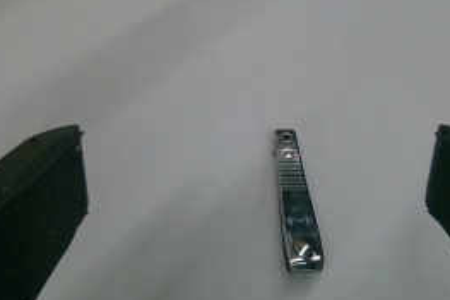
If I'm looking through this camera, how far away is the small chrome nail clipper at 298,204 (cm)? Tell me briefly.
From the lens, the small chrome nail clipper at 298,204 is about 13.6 centimeters away.
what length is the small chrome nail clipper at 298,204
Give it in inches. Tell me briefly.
The longest visible dimension of the small chrome nail clipper at 298,204 is 2.3 inches.
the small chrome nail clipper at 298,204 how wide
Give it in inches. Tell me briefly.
The estimated width of the small chrome nail clipper at 298,204 is 0.5 inches.
